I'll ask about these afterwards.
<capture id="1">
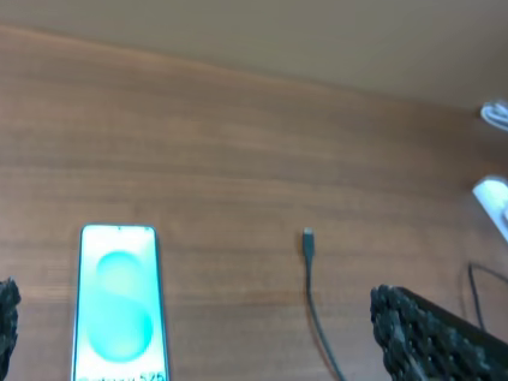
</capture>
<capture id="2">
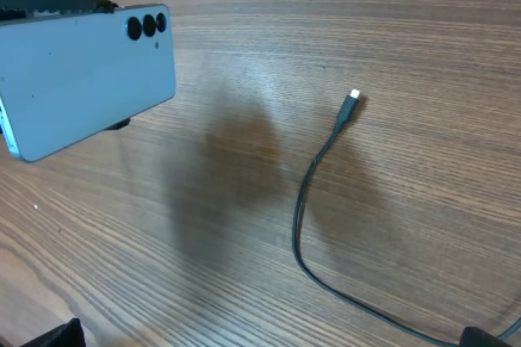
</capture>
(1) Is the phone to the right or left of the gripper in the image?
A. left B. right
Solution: A.
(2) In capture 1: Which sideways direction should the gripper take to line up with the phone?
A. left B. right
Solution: A.
